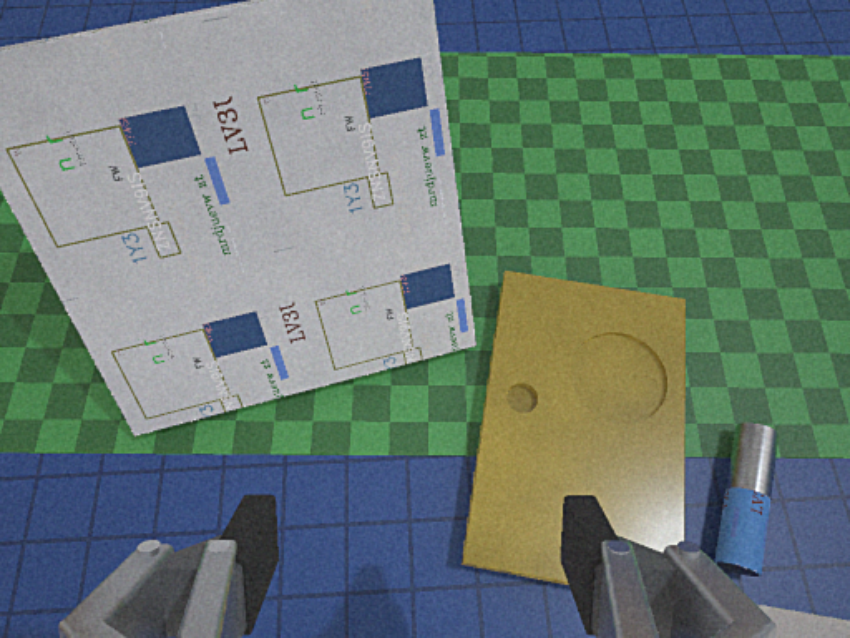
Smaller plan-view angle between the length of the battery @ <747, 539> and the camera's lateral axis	70°
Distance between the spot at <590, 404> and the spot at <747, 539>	8.5 cm
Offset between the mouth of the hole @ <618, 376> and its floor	0.3 cm
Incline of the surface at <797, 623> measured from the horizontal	60°
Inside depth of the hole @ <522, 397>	0.5 cm
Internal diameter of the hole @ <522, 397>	1.5 cm
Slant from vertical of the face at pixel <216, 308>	33°
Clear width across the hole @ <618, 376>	4.6 cm
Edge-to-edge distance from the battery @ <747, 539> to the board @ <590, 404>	1.5 cm
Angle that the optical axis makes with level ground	65°
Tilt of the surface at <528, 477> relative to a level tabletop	0°
